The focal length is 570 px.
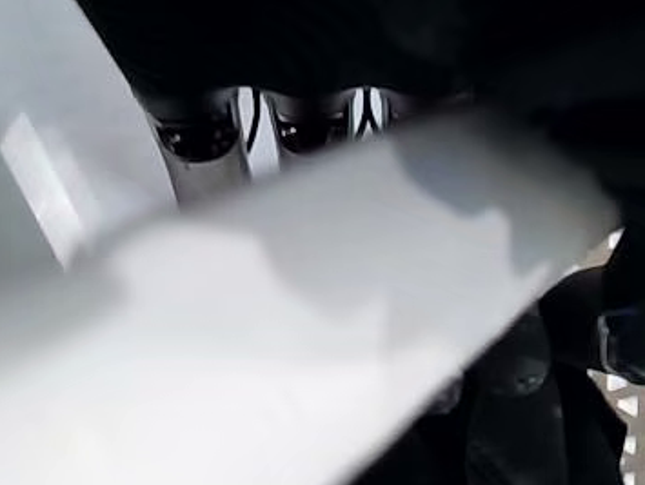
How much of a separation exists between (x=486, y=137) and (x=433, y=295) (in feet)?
0.078

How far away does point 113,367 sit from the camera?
0.063 meters

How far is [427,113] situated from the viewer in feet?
0.261

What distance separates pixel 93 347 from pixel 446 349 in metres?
0.042

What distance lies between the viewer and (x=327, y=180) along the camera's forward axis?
2.87 inches

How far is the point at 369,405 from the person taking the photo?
68 millimetres

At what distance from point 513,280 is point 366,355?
2.5 centimetres

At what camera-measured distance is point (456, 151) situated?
0.078 metres

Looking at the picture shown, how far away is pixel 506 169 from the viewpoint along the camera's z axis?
3.11 inches

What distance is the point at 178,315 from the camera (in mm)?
65

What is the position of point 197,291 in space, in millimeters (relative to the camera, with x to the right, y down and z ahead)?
(-14, 6, 66)

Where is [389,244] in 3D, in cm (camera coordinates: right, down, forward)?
(0.9, 0.0, 7.2)

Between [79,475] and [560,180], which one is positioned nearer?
[79,475]

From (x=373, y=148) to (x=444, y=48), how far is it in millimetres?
17

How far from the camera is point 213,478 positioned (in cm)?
6.1

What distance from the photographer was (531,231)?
0.079 m

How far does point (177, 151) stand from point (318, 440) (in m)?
0.073

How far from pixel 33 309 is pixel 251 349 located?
23mm

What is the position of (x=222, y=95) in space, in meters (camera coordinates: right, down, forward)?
(-0.017, -0.025, 0.104)
